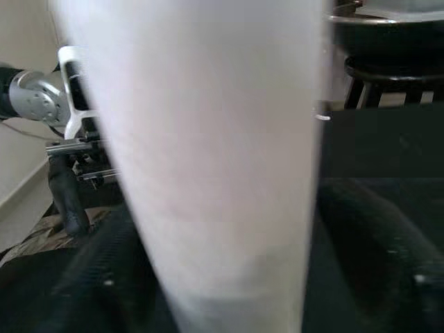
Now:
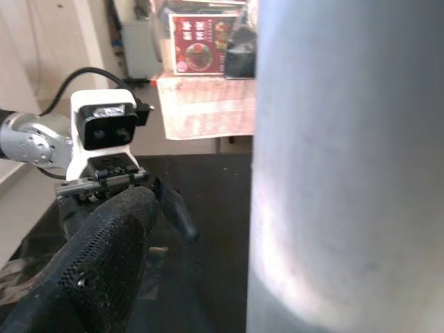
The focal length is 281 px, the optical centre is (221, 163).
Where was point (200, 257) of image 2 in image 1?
hidden
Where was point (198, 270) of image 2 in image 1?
hidden
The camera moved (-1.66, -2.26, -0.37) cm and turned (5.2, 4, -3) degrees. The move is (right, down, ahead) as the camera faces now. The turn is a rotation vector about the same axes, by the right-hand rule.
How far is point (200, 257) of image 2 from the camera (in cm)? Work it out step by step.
Match in image 1: hidden, so can't triangulate
Depth ≈ 30.3 cm
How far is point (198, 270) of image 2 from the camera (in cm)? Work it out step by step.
Match in image 1: hidden, so can't triangulate
Depth ≈ 28.8 cm
